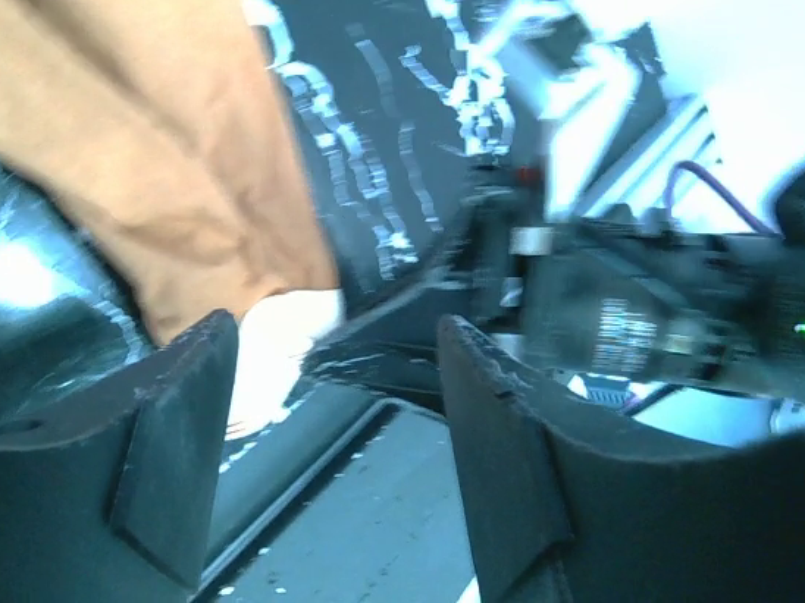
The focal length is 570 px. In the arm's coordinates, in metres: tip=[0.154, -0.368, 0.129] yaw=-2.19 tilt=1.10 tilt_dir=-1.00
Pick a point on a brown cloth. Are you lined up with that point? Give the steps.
Brown cloth: at (72, 37)
Going straight down, the gripper lands at: (178, 323)
Error right in the picture ≈ -0.053 m
Error up in the picture ≈ 0.102 m
Picture right, in the arm's axes = (cos(yaw), sin(yaw)) = (cos(-2.19), sin(-2.19)) = (-0.580, -0.814)
Picture up, in the arm's axes = (-sin(yaw), cos(yaw)) = (0.814, -0.580)
Move = error right × picture right + error up × picture up = -0.053 × (-0.580, -0.814) + 0.102 × (0.814, -0.580) = (0.114, -0.016) m
New position = tip + move = (0.154, -0.368) + (0.114, -0.016) = (0.268, -0.384) m
Length of the move = √(0.114² + (-0.016)²) = 0.115 m
Lined up (within 0.02 m)? 0.115 ≥ 0.02, so no
